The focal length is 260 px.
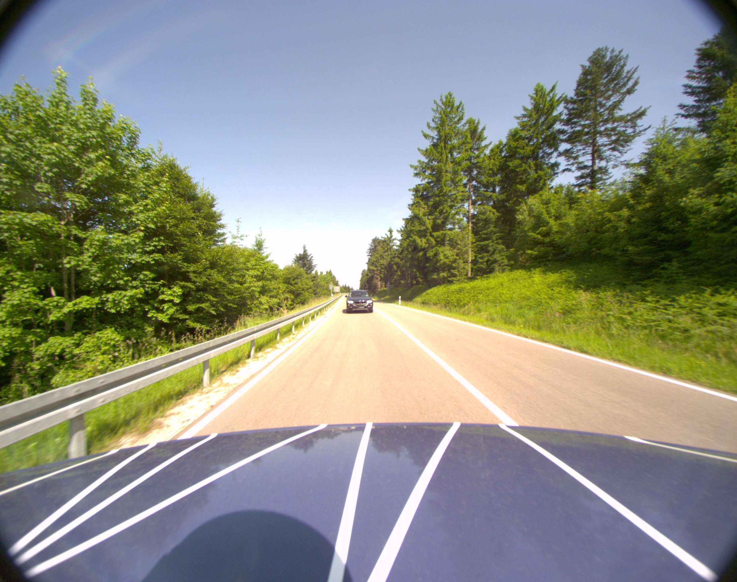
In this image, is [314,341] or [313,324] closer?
[314,341]

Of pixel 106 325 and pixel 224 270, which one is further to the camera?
pixel 224 270

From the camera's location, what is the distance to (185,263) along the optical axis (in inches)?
440

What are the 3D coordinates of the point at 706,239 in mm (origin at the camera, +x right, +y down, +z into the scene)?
(11943, -1934, 9180)

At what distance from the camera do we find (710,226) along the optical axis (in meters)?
8.85

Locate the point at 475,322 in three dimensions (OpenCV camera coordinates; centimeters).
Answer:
(540, 148, 1326)

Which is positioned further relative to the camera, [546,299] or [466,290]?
[466,290]

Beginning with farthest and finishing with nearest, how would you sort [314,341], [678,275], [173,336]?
[173,336], [678,275], [314,341]

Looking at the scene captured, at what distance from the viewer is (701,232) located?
9.12m

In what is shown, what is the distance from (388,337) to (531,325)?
6.99m

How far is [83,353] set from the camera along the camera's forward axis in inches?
300

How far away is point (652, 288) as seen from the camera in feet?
30.3

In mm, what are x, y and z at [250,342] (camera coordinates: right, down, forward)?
(-2823, 1155, 6128)

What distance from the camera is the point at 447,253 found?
3124 centimetres

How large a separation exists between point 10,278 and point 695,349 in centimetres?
1732

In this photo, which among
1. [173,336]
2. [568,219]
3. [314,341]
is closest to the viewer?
[314,341]

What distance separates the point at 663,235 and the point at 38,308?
21.4 meters

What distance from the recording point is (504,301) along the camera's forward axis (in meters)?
15.5

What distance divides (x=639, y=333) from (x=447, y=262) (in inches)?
941

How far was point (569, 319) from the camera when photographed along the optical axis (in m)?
10.2

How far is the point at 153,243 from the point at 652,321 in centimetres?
1626

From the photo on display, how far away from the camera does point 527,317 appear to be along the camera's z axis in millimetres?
12204

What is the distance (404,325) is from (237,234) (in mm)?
11587
